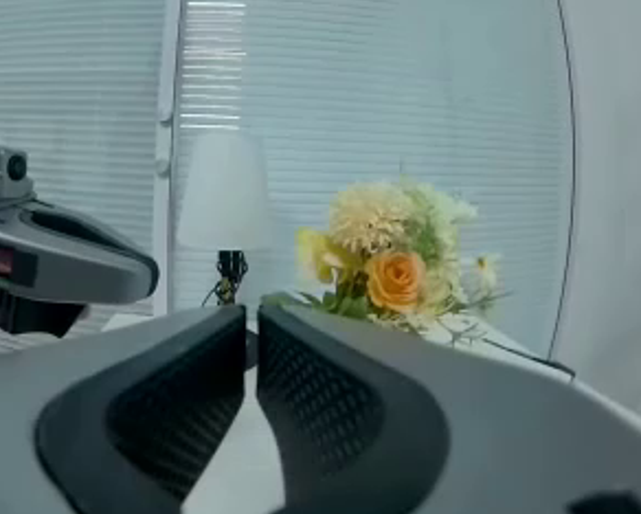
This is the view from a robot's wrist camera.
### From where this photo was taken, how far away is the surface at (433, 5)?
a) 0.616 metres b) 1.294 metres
a) 0.616 metres

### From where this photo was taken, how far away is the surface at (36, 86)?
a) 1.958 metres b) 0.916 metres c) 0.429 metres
c) 0.429 metres

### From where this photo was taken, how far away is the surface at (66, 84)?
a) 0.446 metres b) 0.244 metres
a) 0.446 metres

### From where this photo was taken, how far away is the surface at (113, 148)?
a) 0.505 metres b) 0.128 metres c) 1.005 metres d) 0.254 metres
a) 0.505 metres

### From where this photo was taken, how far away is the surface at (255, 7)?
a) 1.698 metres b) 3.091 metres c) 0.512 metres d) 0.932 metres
c) 0.512 metres

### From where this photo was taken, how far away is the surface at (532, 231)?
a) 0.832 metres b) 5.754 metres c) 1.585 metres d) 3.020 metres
a) 0.832 metres

